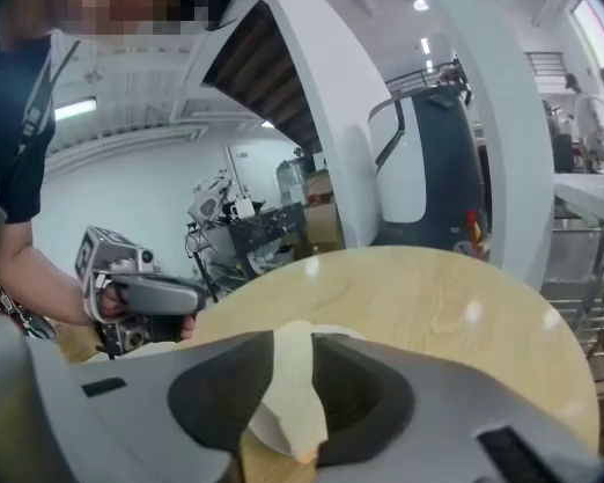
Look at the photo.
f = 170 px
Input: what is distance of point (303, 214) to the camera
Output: 100.9 cm
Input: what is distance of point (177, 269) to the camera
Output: 247.9 cm
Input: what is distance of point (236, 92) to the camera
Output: 179.6 cm
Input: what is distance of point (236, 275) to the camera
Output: 149.8 cm
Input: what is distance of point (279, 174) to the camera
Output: 227.4 cm
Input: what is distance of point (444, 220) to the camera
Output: 83.4 cm
